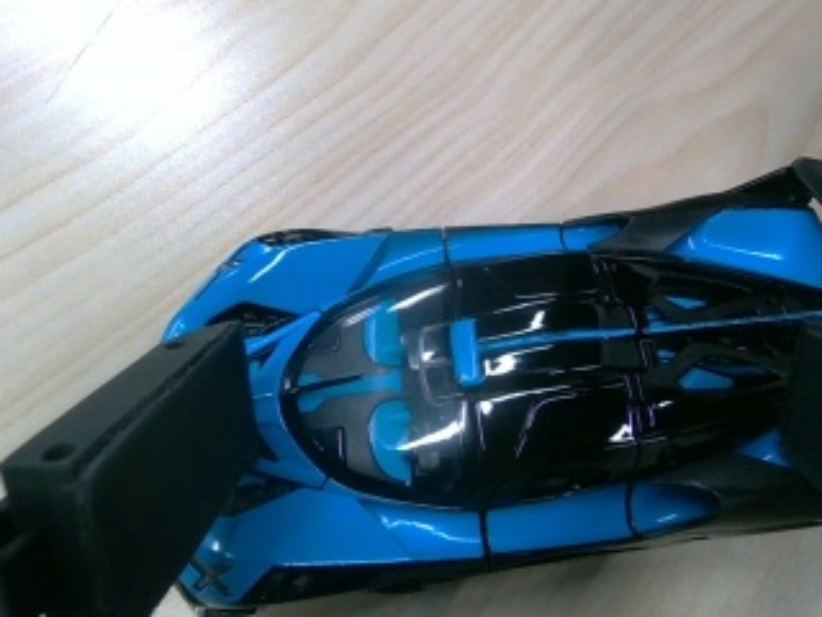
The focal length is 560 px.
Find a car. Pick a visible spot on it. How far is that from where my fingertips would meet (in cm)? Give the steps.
Where the fingertips would meet: pixel (513, 340), depth ≈ 11.2 cm
Car: pixel (520, 379), depth ≈ 8.6 cm
Forward = object depth - fingertip depth = 8.6 - 11.2 = -2.6 cm
Right of the fingertips ≈ -0.1 cm
Down from the fingertips ≈ 0.4 cm
Straight-line distance = √(forward² + right² + down²) = √((-2.6)² + (-0.1)² + 0.4²) = 2.6 cm
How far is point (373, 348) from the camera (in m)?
0.092
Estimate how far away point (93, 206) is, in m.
0.137
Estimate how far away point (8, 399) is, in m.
0.114
